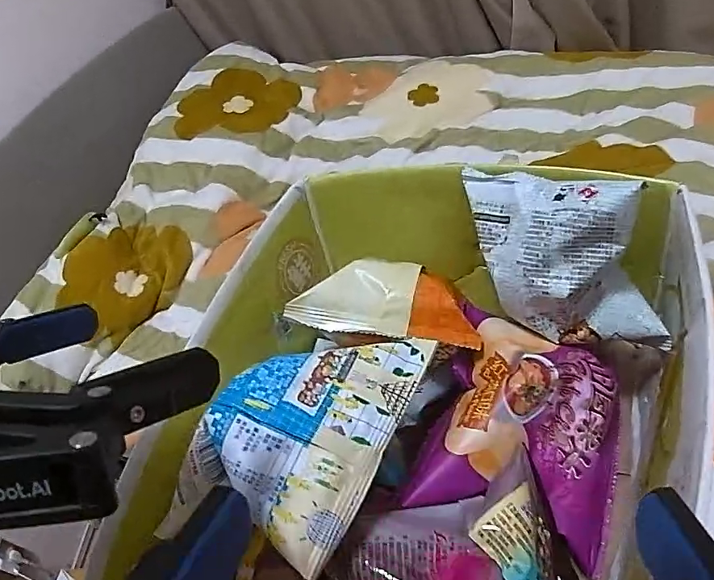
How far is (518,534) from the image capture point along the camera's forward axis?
17.0cm

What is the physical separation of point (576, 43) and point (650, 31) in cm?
19.1

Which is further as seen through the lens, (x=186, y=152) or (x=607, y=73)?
(x=186, y=152)

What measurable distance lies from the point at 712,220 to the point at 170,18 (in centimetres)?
142.7

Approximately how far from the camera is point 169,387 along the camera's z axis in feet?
0.479

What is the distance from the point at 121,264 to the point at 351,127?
1.646ft

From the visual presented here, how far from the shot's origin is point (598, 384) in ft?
0.718

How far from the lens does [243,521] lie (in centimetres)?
10.4

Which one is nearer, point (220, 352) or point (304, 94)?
point (220, 352)

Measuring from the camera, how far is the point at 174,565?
80 millimetres

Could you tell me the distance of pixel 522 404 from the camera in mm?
218

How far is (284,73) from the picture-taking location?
1138mm

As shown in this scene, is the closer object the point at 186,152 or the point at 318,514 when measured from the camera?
the point at 318,514

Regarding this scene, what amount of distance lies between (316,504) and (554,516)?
10.7cm

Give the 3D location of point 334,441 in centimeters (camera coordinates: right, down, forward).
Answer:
(-1.0, 6.0, 19.4)

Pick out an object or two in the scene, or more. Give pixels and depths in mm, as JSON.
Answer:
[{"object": "grey printed bag", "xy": [559, 244], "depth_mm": 214}, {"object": "green-lined cardboard box", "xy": [688, 324], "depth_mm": 180}, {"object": "blue-and-cream bag", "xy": [309, 453], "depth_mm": 188}, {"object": "purple bag", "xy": [559, 461], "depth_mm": 207}]

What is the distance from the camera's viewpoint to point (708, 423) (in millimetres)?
134

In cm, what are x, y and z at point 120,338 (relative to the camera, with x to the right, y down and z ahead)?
(-39.3, 6.7, 75.3)
